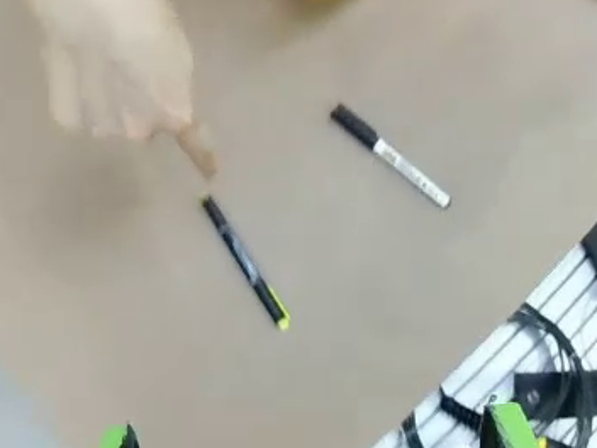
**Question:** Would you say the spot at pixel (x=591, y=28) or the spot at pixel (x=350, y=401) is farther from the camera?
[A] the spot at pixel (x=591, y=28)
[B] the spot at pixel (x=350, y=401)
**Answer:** A

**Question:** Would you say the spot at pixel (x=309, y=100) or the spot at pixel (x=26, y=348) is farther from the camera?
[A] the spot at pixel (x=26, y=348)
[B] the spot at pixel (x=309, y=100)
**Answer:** B

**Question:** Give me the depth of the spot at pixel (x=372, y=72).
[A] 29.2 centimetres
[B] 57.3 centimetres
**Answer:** B

